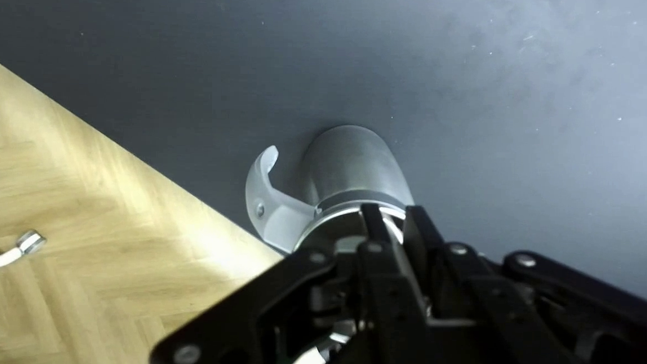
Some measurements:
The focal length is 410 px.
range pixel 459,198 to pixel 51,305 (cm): 145.9
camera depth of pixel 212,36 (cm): 40.4
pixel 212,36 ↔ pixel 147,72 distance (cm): 7.7
